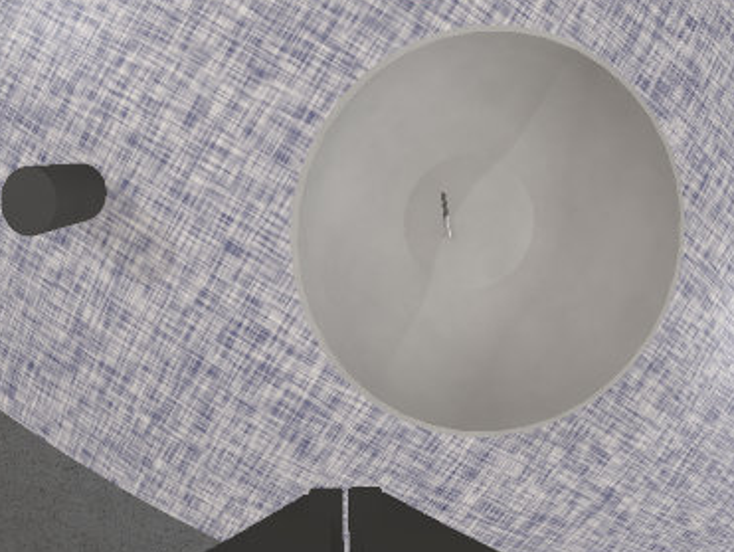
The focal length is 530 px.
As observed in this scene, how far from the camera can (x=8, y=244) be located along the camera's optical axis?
0.28m

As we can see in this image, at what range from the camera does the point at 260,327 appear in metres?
0.30

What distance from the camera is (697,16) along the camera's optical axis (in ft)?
0.89

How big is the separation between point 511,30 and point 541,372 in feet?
0.56

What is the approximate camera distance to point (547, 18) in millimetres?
268

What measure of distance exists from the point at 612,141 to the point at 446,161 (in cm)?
9.0

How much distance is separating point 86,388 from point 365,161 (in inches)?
8.86

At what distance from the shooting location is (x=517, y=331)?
28.9cm

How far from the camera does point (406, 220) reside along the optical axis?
285mm

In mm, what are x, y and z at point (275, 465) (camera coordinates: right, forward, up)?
(-57, 319, -121)

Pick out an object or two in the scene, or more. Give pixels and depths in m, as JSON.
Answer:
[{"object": "bowl", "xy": [521, 224], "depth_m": 0.289}, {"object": "cylinder", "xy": [52, 196], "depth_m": 0.216}, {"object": "bolt", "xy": [446, 216], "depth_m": 0.282}]

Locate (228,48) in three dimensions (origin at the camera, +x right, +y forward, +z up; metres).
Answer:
(-0.075, 0.263, 0.124)

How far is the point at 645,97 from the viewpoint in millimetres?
281

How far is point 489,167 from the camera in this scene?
281mm
